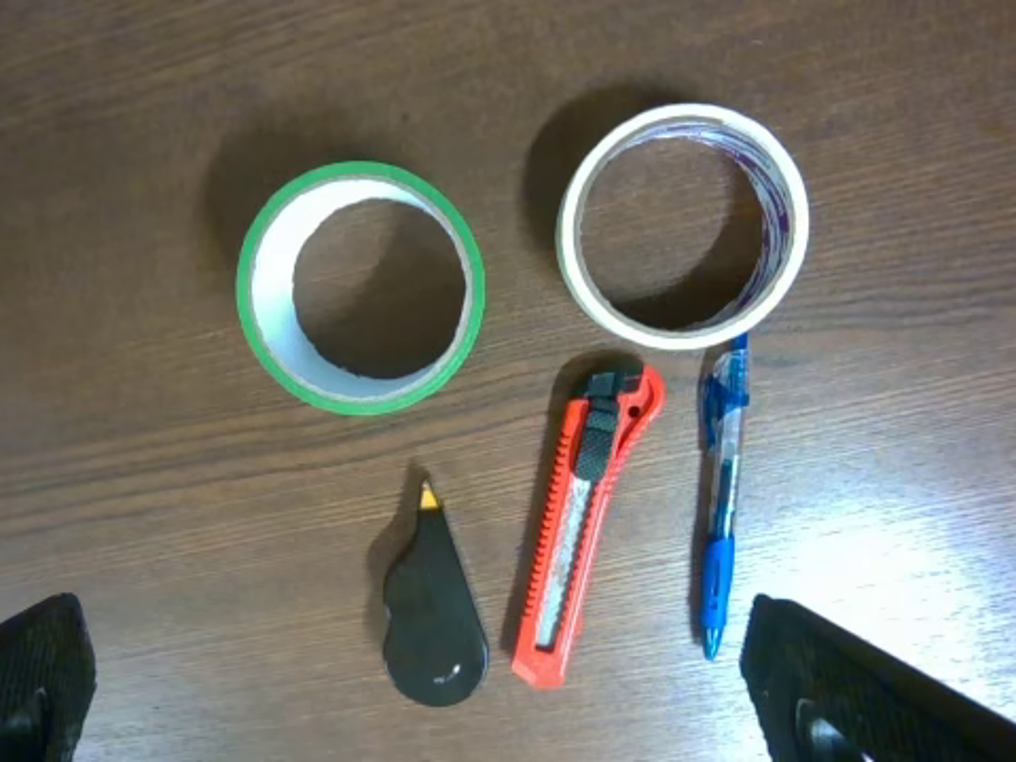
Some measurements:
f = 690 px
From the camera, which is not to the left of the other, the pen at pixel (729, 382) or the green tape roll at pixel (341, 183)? the pen
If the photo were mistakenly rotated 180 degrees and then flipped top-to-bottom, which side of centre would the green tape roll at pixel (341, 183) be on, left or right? right
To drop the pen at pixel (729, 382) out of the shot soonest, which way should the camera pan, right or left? left
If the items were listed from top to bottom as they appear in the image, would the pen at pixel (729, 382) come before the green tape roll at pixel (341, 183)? no
